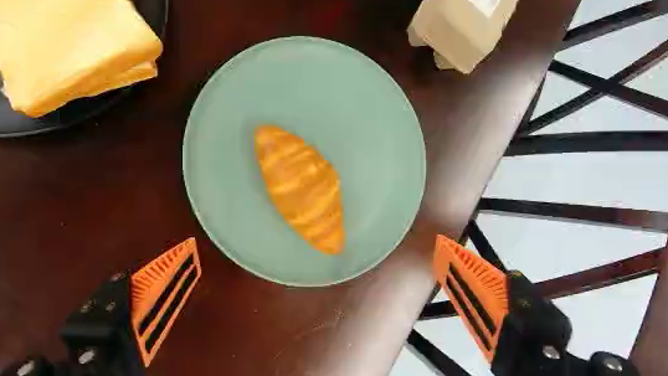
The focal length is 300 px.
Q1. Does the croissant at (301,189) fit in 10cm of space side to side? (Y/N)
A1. Y.

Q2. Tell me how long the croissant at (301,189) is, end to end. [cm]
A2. About 11.9cm.

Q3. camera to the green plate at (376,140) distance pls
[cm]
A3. About 33.2cm.

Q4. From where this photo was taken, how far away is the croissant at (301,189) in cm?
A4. About 26.9cm.

